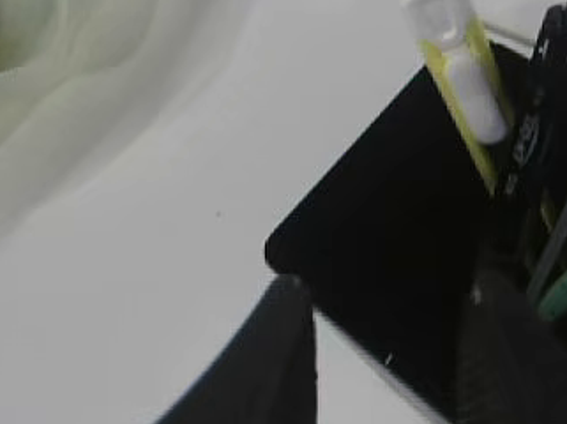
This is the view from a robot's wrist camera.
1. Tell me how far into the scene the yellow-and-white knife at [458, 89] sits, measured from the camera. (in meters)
0.198 m
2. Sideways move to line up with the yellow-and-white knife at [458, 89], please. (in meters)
Right: 0.019 m
